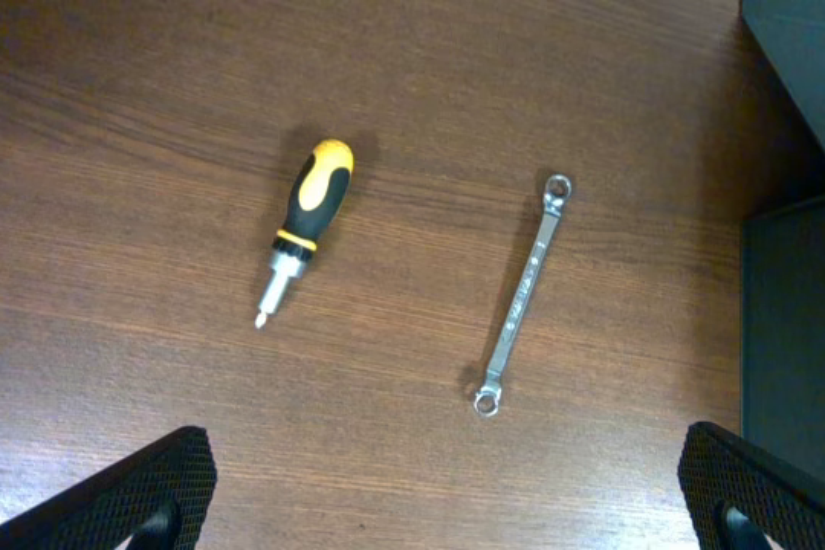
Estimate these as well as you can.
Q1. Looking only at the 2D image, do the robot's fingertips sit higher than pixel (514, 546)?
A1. Yes.

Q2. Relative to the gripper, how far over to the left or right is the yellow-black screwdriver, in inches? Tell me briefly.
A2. Estimate: 2.9 in left.

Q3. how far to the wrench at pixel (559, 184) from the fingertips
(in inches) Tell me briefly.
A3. Close to 10.9 in.

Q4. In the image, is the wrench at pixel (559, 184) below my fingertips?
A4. No.

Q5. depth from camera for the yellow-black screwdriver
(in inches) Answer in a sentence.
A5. Its depth is about 11.3 in.

